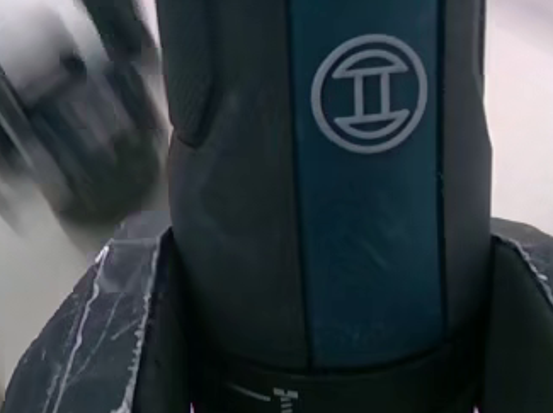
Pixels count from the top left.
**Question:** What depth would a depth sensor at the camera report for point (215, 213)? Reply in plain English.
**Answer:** Measured from the camera, point (215, 213) is 0.069 metres away.

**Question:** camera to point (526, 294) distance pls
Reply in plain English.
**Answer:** Looking through the camera, point (526, 294) is about 0.071 metres away.

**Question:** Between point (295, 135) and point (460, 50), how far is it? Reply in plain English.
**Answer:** The 3D distance between point (460, 50) and point (295, 135) comes to 0.018 metres.

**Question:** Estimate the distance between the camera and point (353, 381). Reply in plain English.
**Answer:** The distance from the camera to point (353, 381) comes out to 0.073 metres.

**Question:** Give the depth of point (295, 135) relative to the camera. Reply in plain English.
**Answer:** The camera depth at point (295, 135) is 0.063 metres.

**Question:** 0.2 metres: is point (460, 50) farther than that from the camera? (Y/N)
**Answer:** N

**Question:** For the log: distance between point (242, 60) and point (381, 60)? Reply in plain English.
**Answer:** In the real scene, point (242, 60) and point (381, 60) are separated by 0.013 metres, point to point.

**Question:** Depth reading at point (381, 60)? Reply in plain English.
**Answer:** Seen from the camera, point (381, 60) lies at a depth of 0.061 metres.

